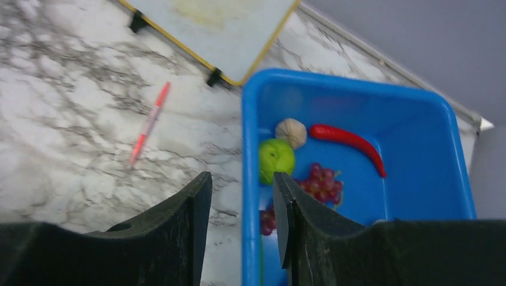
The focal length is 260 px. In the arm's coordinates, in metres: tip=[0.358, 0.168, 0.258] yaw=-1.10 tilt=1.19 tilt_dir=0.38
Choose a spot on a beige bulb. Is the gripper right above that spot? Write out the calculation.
Beige bulb: at (292, 131)
Spot straight below the gripper: (210, 206)
Error right in the image ≈ 0.112 m
Error up in the image ≈ 0.106 m
Image right, in the arm's axes = (cos(yaw), sin(yaw)) = (cos(-1.10), sin(-1.10)) = (0.454, -0.891)
Image up, in the arm's axes = (-sin(yaw), cos(yaw)) = (0.891, 0.454)
Move = error right · image right + error up · image up = 0.112 · (0.454, -0.891) + 0.106 · (0.891, 0.454) = (0.145, -0.052) m
Goal = tip + move = (0.358, 0.168) + (0.145, -0.052) = (0.503, 0.116) m
Distance to move = √(0.145² + (-0.052)²) = 0.154 m
Lined up (within 0.02 m)? 0.154 ≥ 0.02, so no
